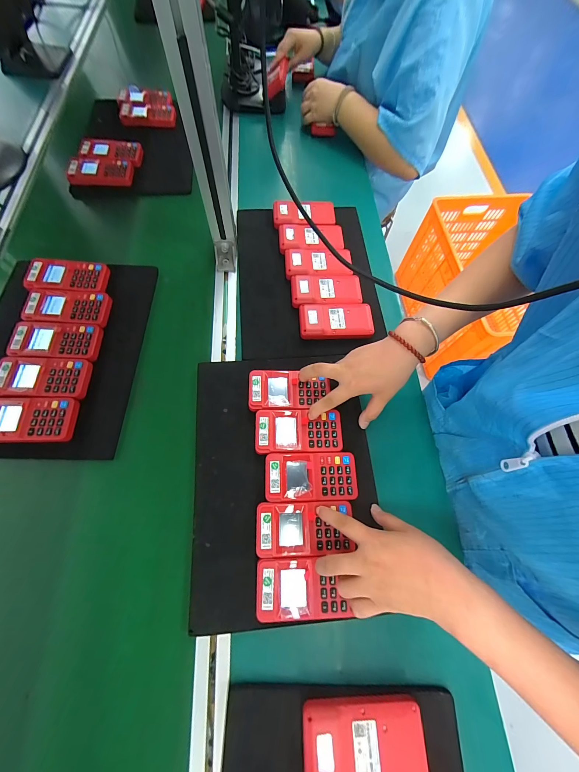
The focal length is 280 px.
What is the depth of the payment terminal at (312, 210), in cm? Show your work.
Opposite edges: (273, 215), (334, 211)
True span: about 12.4 cm
Span in pixels = sqrt((334 - 273)^2 + (215 - 211)^2) = 61 px
Depth = focal length * true span / span in pixels = 280 * 12.4 / 61 = 56.9 cm
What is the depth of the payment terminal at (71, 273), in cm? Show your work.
Opposite edges: (25, 274), (109, 277)
True span: about 14.5 cm
Span in pixels = sqrt((109 - 25)^2 + (277 - 274)^2) = 84 px
Depth = focal length * true span / span in pixels = 280 * 14.5 / 84 = 48.3 cm
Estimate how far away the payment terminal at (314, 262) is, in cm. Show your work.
Opposite edges: (284, 264), (351, 259)
True span: about 12.5 cm
Span in pixels = sqrt((351 - 284)^2 + (264 - 259)^2) = 67 px
Depth = focal length * true span / span in pixels = 280 * 12.5 / 67 = 52.2 cm
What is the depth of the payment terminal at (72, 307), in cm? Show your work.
Opposite edges: (24, 302), (111, 310)
True span: about 14.3 cm
Span in pixels = sqrt((111 - 24)^2 + (310 - 302)^2) = 87 px
Depth = focal length * true span / span in pixels = 280 * 14.3 / 87 = 46.0 cm
